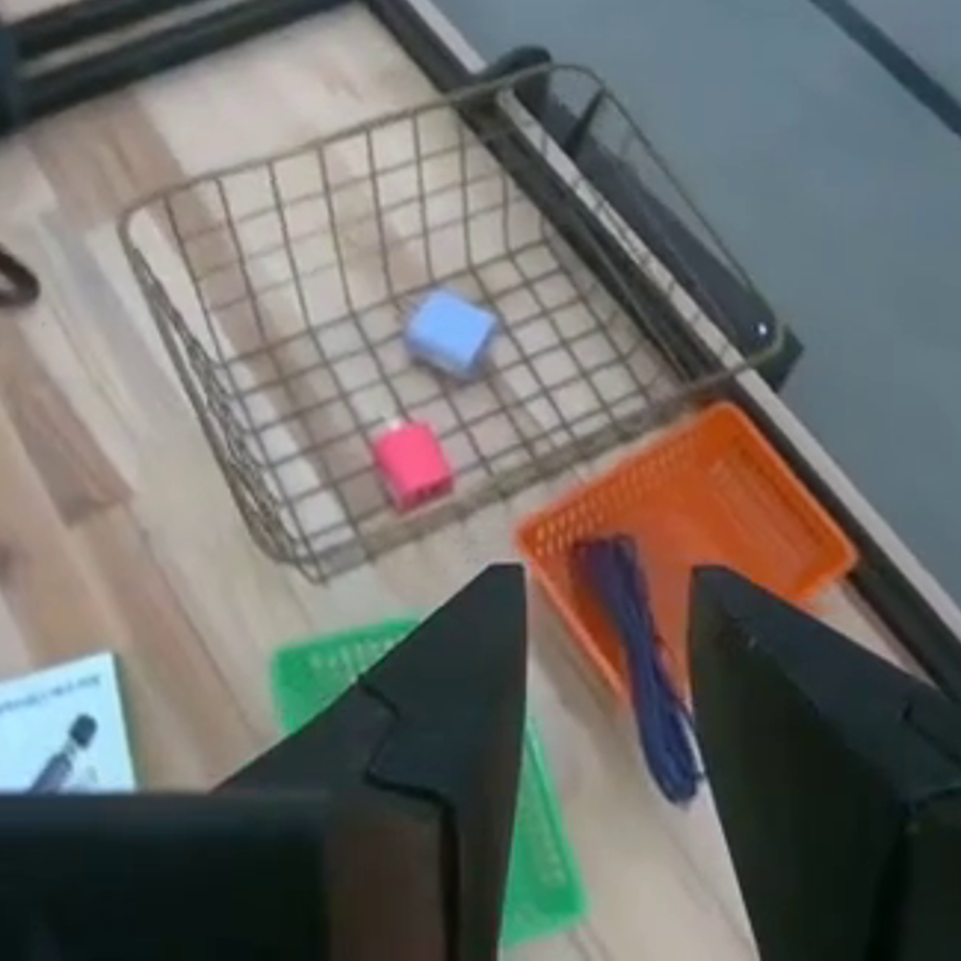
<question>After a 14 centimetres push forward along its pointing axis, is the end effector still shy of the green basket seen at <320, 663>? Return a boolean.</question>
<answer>true</answer>
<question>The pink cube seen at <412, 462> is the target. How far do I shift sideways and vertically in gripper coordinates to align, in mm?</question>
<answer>left 71 millimetres, down 147 millimetres</answer>
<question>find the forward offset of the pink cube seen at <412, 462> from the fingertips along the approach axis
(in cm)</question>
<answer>39.8 centimetres</answer>
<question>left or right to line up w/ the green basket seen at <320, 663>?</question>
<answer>left</answer>
